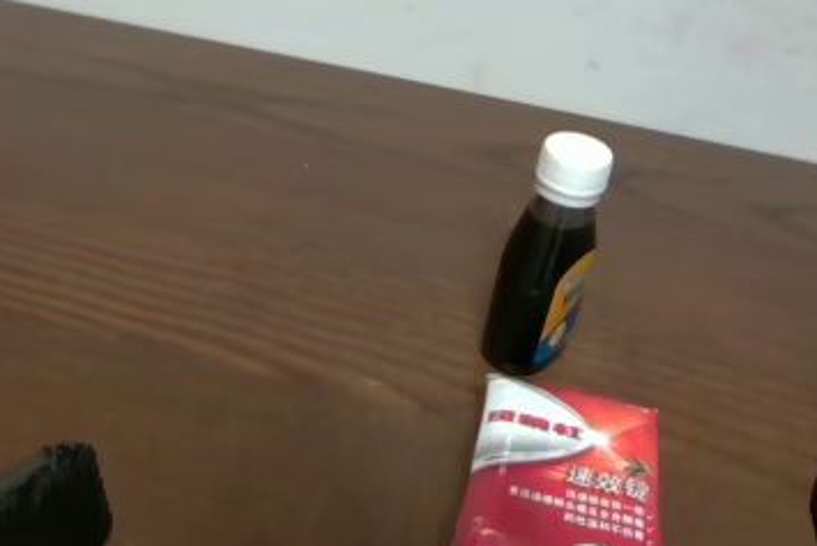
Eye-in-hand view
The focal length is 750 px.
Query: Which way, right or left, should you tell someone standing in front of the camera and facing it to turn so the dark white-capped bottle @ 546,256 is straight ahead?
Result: left
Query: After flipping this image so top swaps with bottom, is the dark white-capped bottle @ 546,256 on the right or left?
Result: right
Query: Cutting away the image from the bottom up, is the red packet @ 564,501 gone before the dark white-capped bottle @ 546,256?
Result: yes
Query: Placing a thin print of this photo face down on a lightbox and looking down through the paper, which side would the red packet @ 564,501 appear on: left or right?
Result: left
